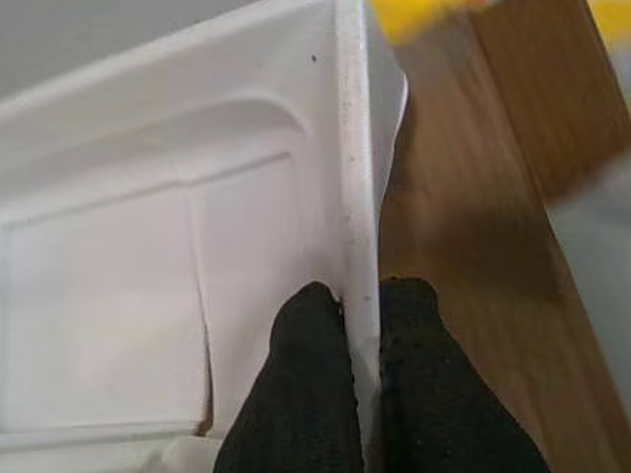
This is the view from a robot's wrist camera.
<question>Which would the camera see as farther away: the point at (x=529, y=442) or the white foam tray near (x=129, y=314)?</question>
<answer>My answer is the white foam tray near (x=129, y=314).</answer>
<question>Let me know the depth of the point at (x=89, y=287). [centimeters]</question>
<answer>Its depth is about 16.0 cm.</answer>
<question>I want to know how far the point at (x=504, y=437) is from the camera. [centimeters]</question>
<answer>Roughly 6.2 cm from the viewpoint.</answer>
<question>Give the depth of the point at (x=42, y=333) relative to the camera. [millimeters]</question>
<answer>162 mm from the camera.</answer>
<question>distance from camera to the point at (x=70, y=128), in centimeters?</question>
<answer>Its depth is about 14.5 cm.</answer>
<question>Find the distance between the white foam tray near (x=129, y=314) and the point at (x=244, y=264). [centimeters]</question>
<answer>Around 3.6 cm.</answer>
